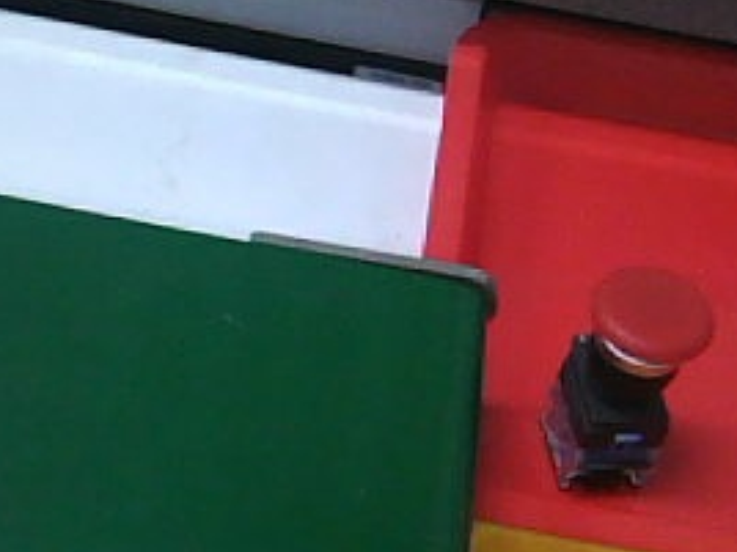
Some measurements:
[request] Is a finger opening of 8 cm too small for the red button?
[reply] No.
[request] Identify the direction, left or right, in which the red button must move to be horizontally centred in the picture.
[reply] Left.
